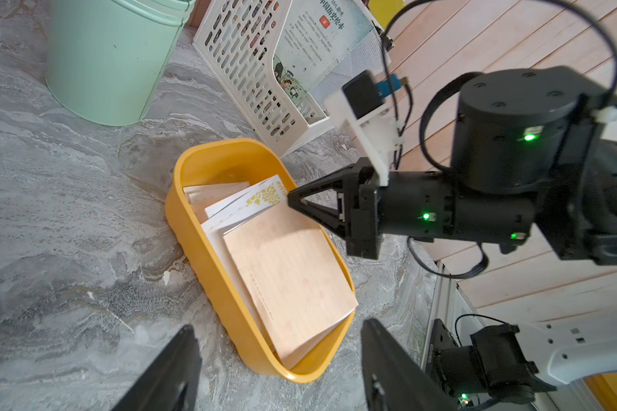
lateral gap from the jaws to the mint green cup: left 13.4 cm
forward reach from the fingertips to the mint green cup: 18.6 cm
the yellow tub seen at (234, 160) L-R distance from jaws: left 5.8 cm
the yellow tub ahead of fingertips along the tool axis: 24.1 cm
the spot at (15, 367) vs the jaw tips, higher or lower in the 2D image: lower
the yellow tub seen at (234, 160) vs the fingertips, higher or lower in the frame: higher
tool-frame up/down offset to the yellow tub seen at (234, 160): down 3.6 cm
